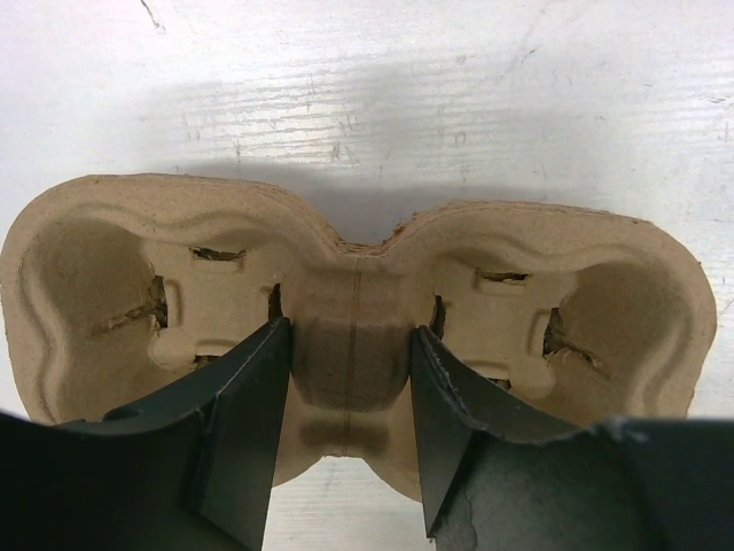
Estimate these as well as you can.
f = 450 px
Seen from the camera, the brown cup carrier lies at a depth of 168 mm.
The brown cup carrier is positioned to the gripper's left.
